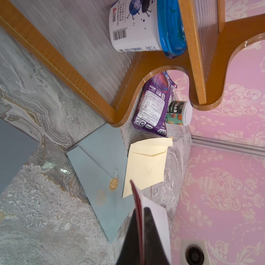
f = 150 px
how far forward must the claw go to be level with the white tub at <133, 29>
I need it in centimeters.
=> The fingertips would draw level with the white tub at <133, 29> after a forward move of 16.8cm.
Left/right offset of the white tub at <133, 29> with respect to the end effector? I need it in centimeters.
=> The arm's lateral step to align the jaws with the white tub at <133, 29> is 1.1cm to the left.
